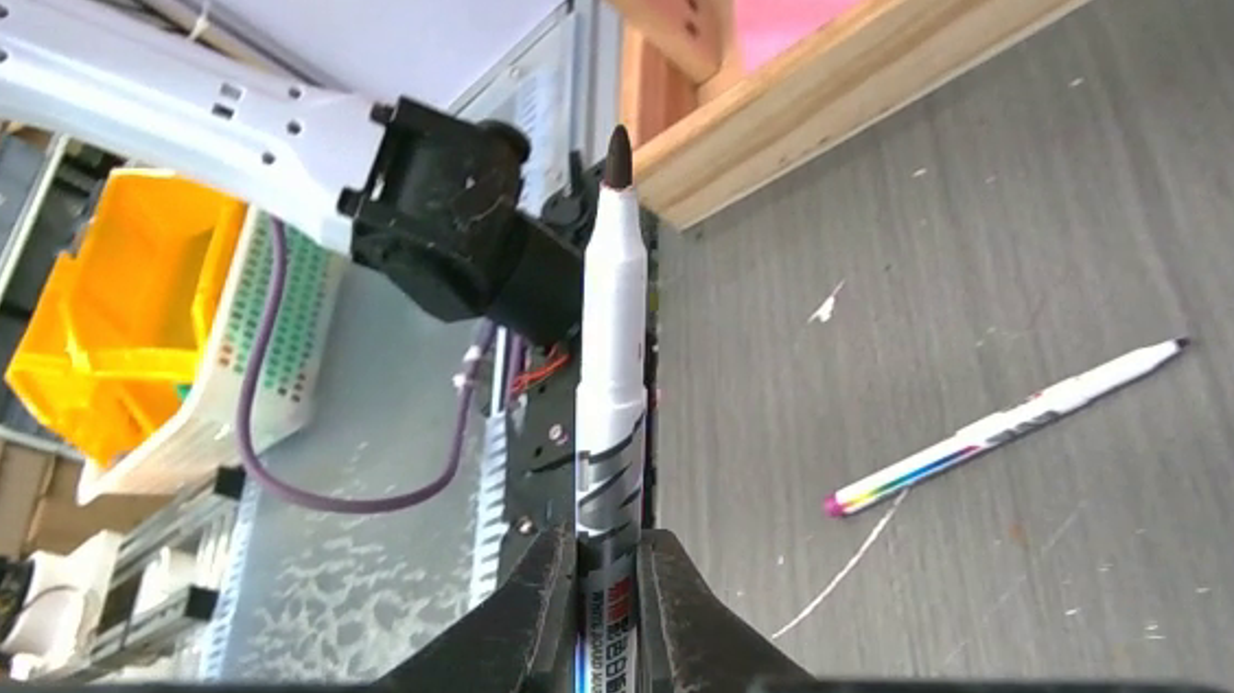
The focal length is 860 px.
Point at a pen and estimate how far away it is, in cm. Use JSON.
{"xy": [1110, 377], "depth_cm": 27.7}
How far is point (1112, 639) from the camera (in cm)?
25.4
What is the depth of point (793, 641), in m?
0.333
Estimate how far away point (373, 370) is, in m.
0.687
